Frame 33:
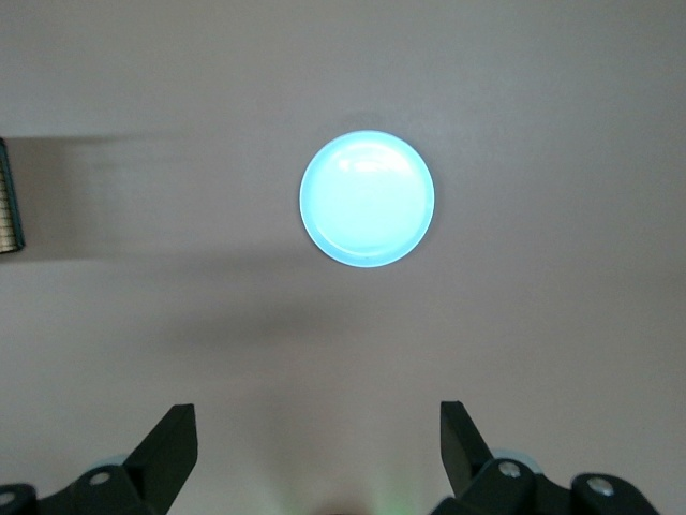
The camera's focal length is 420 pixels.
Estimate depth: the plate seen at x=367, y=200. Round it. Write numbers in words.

fifty-nine centimetres

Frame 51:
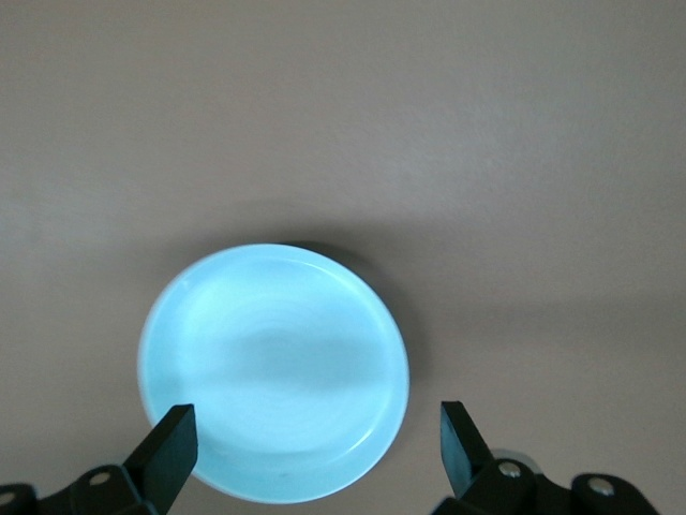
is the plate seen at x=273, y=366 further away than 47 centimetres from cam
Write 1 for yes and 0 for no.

0

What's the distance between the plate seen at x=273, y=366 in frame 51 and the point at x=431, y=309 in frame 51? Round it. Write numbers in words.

twelve centimetres

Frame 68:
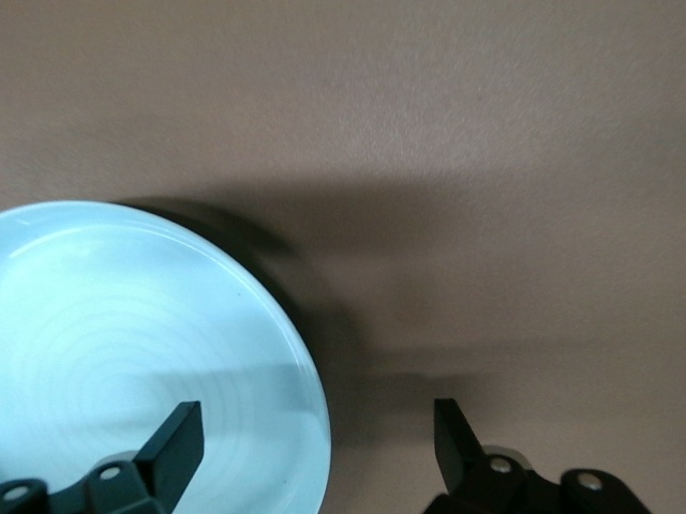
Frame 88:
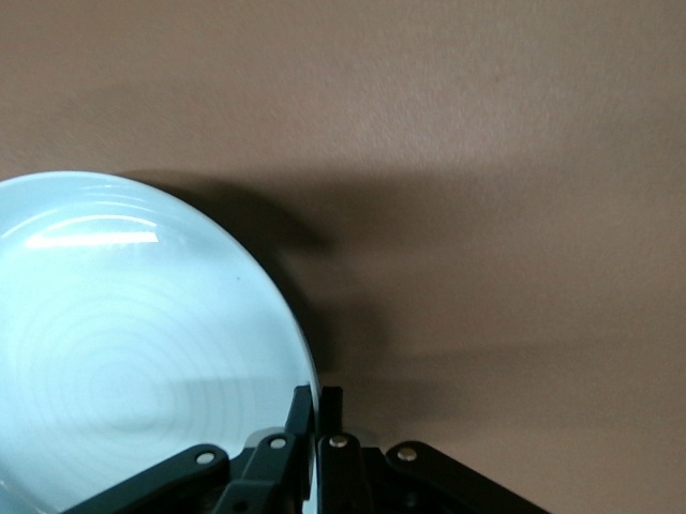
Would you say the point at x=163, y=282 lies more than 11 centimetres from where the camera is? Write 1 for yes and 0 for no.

1

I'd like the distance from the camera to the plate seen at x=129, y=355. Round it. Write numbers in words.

seventeen centimetres

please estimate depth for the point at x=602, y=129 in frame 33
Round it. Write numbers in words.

fifty-seven centimetres

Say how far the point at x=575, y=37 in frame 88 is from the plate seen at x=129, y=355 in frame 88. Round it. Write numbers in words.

twenty centimetres

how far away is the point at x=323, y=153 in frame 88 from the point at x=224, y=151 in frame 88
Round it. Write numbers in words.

four centimetres

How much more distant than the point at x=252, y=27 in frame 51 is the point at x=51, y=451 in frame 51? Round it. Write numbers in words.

five centimetres

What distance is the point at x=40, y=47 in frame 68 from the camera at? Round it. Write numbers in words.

sixteen centimetres

